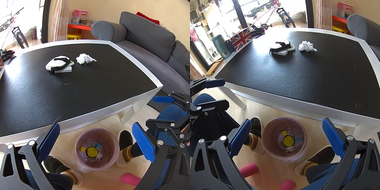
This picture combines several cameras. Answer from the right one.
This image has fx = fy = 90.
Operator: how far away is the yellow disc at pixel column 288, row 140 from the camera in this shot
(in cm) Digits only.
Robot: 52.5
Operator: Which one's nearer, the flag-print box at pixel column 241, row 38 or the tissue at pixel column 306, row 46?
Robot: tissue
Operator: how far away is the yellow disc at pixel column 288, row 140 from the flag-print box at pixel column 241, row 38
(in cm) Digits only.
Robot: 71.4
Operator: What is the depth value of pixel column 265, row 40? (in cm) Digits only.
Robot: 42.8
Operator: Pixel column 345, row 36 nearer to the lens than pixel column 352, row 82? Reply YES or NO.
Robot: NO
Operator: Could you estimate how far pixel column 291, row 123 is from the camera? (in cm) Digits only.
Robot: 46.3
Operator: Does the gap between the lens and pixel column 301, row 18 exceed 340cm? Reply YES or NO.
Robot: NO
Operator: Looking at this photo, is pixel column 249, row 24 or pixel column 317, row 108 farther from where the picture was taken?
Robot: pixel column 249, row 24
